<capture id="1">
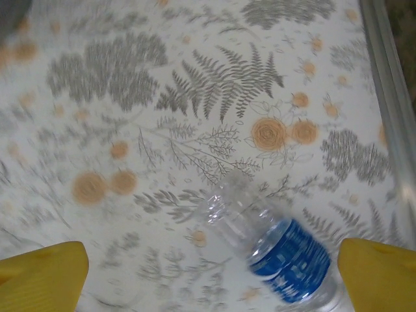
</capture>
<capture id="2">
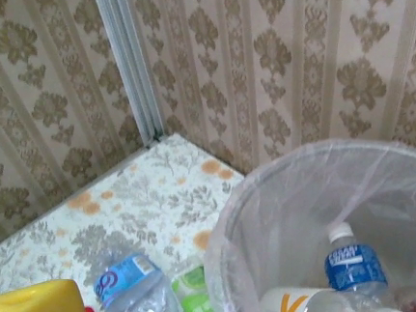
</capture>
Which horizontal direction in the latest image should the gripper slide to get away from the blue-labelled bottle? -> left
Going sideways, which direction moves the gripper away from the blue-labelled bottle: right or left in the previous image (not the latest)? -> left
